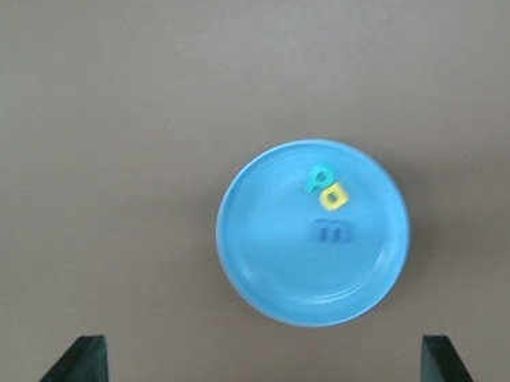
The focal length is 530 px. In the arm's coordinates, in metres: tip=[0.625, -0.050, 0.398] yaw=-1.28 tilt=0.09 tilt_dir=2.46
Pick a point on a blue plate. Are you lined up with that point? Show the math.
Blue plate: at (312, 226)
Going straight down, the gripper lands at: (319, 153)
Gap right in the image ≈ -0.009 m
Gap up in the image ≈ -0.079 m
Image right, in the arm's axes = (cos(yaw), sin(yaw)) = (cos(-1.28), sin(-1.28)) = (0.287, -0.958)
Image up, in the arm's axes = (-sin(yaw), cos(yaw)) = (0.958, 0.287)
Move = gap right × image right + gap up × image up = -0.009 × (0.287, -0.958) + (-0.079) × (0.958, 0.287) = (-0.078, -0.014) m
Goal = tip + move = (0.625, -0.050) + (-0.078, -0.014) = (0.547, -0.064) m
Distance to move = √((-0.078)² + (-0.014)²) = 0.079 m
Lined up (within 0.02 m)? 0.079 ≥ 0.02, so no
